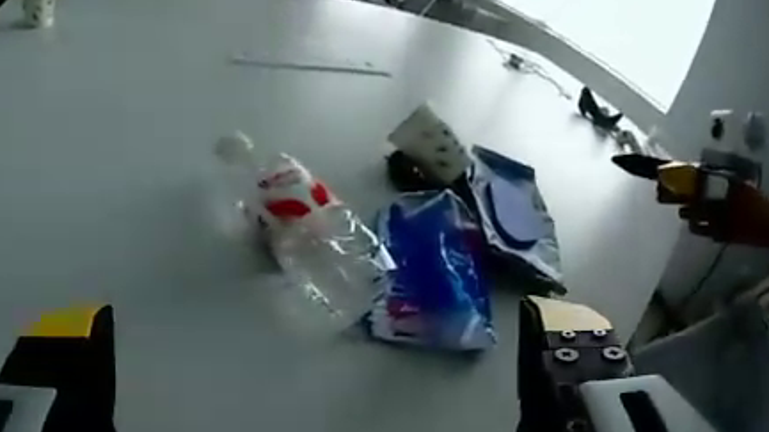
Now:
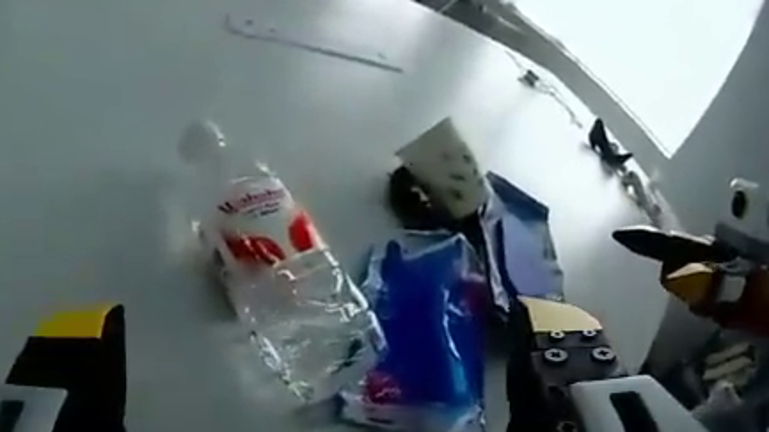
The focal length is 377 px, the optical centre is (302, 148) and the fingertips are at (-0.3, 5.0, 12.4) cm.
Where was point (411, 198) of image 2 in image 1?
[407, 174]
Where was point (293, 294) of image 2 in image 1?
[323, 243]
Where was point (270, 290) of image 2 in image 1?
[305, 243]
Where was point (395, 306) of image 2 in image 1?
[404, 256]
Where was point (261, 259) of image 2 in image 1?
[293, 214]
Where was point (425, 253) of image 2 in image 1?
[421, 209]
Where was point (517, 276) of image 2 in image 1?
[509, 225]
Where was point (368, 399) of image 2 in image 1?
[392, 320]
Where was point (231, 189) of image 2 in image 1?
[264, 172]
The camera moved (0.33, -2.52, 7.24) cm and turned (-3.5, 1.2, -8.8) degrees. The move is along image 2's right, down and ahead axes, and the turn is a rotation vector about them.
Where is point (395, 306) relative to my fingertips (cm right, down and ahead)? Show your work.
In image 1: (404, 256)
Lens distortion: too large to triangulate
Estimated depth ≈ 22.0 cm
Right of the camera ≈ 5.9 cm
Down from the camera ≈ 10.1 cm
From the fingertips = (right, down, depth) - fingertips = (5.9, 10.1, 22.0) - (-0.3, 5.0, 12.4) = (6.2, 5.1, 9.6) cm
If I closed now, would that point be between the fingertips? no
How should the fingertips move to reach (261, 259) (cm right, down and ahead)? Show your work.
In image 1: (293, 214)
Lens distortion: small
Corrected for the turn = (293, 214) rotated by (3.5, -1.2, 8.8) degrees = (277, 188)
Disparity in y = 188 - 259 = -71 px
Pixels from centre = 188 - 148 = 40 px
Depth = (focal length * move down - pixels from centre * move ahead) / disparity = (377 * (-2.52) - 40 * 7.24) / (-71) = (-950.04 - 289.6) / (-71) = -1239.64 / (-71) = 17.5 cm
Right of the camera ≈ -2.0 cm
Down from the camera ≈ 5.3 cm
From the fingertips = (right, down, depth) - fingertips = (-2.0, 5.3, 17.5) - (-0.3, 5.0, 12.4) = (-1.7, 0.3, 5.1) cm
If I closed now, would that point be between the fingertips? no
